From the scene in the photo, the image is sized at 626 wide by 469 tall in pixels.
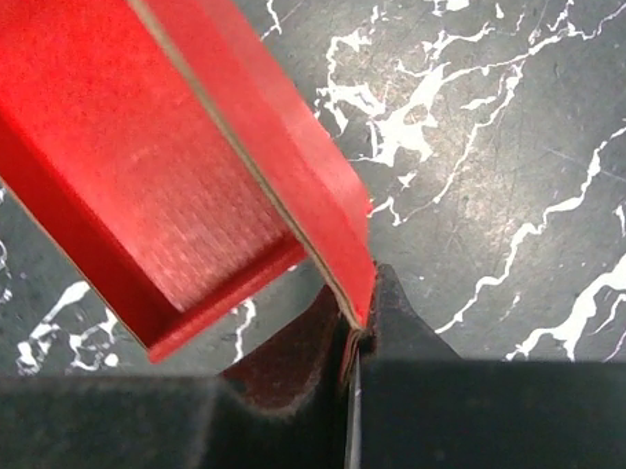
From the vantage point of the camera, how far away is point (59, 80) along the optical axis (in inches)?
7.89

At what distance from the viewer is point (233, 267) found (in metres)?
0.211

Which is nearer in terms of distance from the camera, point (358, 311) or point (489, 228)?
point (358, 311)

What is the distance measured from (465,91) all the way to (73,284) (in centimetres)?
15.1

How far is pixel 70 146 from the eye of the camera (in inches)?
8.08

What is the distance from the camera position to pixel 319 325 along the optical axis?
0.331 ft

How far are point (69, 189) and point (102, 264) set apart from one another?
0.091 ft

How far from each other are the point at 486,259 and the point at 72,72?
15.3 centimetres

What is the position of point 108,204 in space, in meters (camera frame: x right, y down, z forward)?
(-0.067, -0.010, 0.208)

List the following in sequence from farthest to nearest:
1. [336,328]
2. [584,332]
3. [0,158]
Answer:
[584,332] > [0,158] > [336,328]

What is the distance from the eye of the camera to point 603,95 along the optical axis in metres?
0.201

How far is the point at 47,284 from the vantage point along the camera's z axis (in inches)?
8.58

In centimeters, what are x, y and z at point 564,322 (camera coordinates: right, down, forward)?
(9.5, 3.3, 21.7)

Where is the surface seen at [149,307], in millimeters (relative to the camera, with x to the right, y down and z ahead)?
(-53, 24, 208)

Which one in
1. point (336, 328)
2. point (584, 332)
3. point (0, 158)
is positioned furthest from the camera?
point (584, 332)

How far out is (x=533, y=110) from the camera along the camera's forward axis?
0.203 m

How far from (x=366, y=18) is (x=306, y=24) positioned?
0.021 meters

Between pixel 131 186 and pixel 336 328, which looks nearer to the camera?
pixel 336 328

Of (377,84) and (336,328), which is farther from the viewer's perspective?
(377,84)

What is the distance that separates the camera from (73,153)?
206 millimetres

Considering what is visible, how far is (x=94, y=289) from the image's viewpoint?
199 mm

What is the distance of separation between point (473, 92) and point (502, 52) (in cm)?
1.7

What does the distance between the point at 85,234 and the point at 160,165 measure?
1.28 inches
